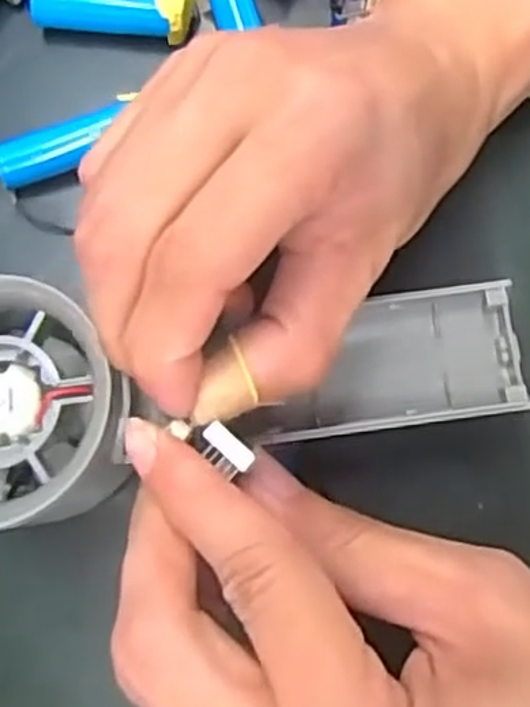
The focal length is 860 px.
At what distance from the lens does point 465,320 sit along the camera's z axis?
23.4 centimetres

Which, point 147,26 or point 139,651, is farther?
point 147,26

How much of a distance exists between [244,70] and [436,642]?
0.126m

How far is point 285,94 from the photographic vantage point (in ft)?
0.559

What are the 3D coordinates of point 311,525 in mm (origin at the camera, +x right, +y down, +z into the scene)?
(11, 37, 201)

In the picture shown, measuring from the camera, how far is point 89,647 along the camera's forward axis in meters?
0.251

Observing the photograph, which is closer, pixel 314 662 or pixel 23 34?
pixel 314 662

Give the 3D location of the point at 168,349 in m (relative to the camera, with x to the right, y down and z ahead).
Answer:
(-0.020, -0.002, 0.181)

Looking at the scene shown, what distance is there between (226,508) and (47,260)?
121mm

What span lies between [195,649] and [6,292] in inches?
3.73

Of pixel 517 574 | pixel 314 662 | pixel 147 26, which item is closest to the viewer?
pixel 314 662

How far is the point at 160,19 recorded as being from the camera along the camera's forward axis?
26.9cm

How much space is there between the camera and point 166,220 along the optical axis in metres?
0.177

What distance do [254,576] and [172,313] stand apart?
0.054 m

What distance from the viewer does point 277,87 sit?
0.172 metres

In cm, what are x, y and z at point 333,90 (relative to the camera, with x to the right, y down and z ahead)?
(1.4, -5.4, 17.1)

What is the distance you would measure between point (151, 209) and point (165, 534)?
0.224ft

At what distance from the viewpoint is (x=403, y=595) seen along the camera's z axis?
0.630 feet

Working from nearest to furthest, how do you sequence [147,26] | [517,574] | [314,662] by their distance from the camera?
[314,662] → [517,574] → [147,26]

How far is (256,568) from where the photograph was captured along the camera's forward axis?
0.178 m

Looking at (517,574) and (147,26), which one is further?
(147,26)

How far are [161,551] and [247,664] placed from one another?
0.091 ft

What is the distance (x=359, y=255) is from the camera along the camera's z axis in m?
0.204
